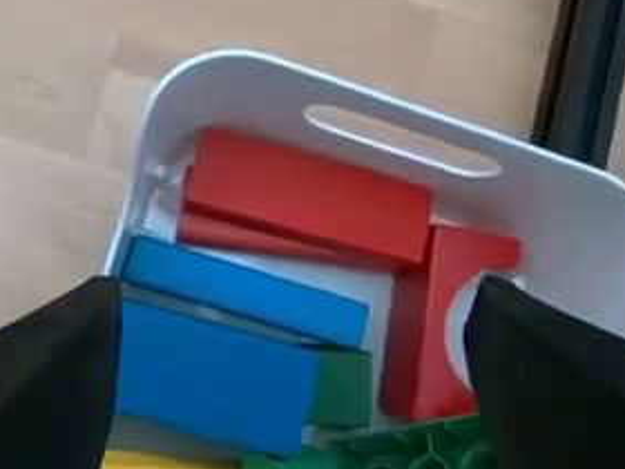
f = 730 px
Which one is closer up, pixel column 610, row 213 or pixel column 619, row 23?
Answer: pixel column 610, row 213
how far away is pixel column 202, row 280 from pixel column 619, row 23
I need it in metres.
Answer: approx. 0.178 m
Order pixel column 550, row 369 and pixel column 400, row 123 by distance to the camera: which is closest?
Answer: pixel column 550, row 369
